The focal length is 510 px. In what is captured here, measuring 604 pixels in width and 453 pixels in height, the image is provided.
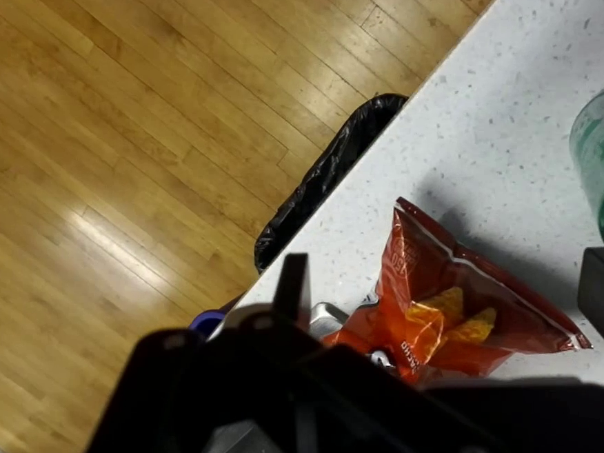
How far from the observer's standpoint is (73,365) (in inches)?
70.40

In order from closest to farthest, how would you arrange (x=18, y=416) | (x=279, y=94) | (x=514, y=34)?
(x=514, y=34) < (x=279, y=94) < (x=18, y=416)

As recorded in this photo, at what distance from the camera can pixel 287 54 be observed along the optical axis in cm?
108.8

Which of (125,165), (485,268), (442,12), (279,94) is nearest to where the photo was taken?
(485,268)

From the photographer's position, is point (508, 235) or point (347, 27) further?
point (347, 27)

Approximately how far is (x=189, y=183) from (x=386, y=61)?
1.911 feet

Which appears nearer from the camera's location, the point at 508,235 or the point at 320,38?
the point at 508,235

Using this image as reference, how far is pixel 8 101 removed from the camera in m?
1.371

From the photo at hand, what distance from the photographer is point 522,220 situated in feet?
0.898

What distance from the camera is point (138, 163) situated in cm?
133.0

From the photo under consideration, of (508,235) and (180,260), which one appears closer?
(508,235)

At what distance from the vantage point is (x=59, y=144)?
1384mm

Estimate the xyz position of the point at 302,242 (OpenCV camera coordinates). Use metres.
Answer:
(0.001, 0.010, 0.324)

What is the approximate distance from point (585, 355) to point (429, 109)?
18.2 centimetres

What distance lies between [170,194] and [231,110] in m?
0.298

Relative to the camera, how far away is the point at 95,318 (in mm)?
1646

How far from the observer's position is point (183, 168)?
1.295 meters

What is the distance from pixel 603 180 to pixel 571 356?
168 mm

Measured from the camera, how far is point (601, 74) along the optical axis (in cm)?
22.9

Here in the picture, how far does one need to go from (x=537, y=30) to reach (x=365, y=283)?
0.175 metres

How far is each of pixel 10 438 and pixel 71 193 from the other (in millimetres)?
1284

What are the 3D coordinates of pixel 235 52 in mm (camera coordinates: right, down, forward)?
(-144, -383, 1124)

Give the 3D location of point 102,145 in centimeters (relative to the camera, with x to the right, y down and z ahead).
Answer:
(-50.5, -20.7, 134.4)
